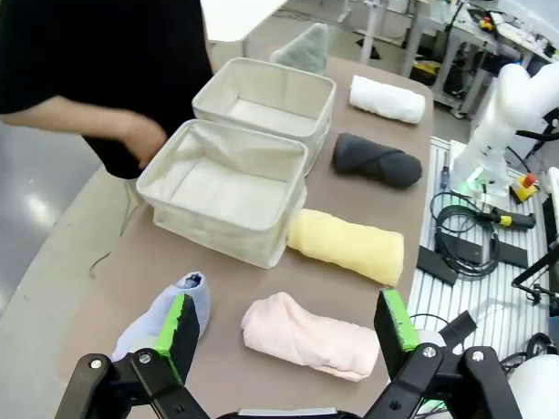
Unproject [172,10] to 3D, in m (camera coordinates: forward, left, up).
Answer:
(0.579, 0.222, 0.417)

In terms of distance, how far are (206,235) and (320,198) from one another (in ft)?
0.866

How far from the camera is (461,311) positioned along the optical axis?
0.730m

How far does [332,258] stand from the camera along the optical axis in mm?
590

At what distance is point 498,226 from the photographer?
0.861 meters

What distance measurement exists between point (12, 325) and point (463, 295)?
2.038 meters

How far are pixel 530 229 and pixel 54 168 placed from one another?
2.561 m

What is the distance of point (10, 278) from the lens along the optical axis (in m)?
1.432

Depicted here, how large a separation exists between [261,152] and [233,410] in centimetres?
49.5

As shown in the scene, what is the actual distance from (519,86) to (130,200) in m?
1.806

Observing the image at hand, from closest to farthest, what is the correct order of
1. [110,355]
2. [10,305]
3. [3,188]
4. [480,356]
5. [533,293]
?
1. [480,356]
2. [110,355]
3. [533,293]
4. [10,305]
5. [3,188]

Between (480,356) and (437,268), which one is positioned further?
(437,268)

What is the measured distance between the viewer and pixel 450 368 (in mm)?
87

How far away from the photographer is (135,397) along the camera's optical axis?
8.8 centimetres

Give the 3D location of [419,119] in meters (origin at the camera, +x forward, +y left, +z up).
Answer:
(0.845, -0.392, 0.251)

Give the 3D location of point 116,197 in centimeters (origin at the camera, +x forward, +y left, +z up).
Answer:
(172.3, 92.7, 7.1)

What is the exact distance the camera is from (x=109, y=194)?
5.685ft

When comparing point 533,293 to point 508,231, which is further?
point 508,231

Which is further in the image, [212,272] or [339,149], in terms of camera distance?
[339,149]

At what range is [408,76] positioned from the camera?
2356mm

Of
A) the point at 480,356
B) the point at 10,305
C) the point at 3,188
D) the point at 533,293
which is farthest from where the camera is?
the point at 3,188

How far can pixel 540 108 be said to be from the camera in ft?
2.031

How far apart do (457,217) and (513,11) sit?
6.410 feet
